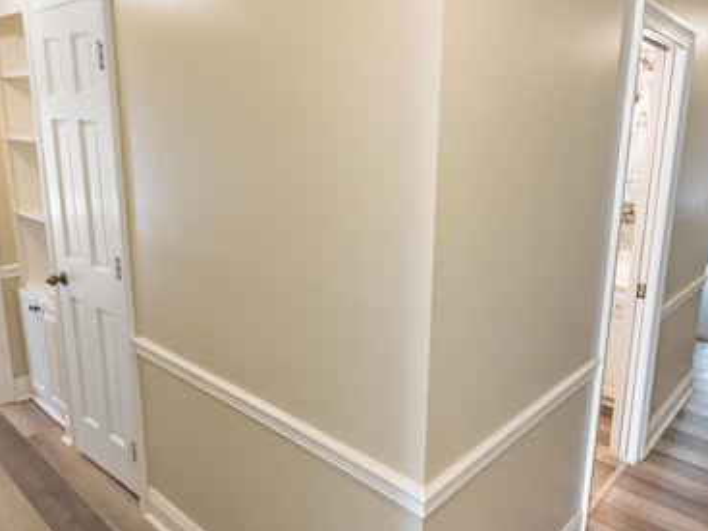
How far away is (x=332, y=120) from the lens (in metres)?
1.23

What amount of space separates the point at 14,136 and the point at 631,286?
3.20 meters

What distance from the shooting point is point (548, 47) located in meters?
1.28

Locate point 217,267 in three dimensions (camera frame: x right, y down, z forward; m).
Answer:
(-0.40, 0.00, 1.67)

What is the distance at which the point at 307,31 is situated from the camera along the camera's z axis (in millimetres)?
1243

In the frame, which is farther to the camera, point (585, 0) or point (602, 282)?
point (602, 282)

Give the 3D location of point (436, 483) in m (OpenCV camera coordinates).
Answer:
(0.20, 0.52, 1.23)

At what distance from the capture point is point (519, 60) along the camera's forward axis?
3.92 feet

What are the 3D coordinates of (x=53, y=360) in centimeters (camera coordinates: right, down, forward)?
(-153, 49, 300)

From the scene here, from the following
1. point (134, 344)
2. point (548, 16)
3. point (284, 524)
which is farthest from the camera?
point (134, 344)

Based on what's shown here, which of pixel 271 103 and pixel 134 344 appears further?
pixel 134 344

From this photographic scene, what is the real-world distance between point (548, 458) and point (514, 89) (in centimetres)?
124

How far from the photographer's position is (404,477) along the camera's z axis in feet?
4.09

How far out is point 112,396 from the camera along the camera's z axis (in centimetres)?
243

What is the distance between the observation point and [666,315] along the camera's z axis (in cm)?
242

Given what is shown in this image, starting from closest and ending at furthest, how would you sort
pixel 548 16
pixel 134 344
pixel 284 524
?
pixel 548 16 < pixel 284 524 < pixel 134 344

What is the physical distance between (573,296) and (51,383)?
2761 millimetres

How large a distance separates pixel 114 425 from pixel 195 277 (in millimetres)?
1083

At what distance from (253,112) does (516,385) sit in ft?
3.45

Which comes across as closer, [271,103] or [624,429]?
[271,103]

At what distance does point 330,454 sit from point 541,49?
1.18m

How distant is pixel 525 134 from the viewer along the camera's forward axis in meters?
1.27

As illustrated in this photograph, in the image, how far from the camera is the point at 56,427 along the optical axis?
3.03m
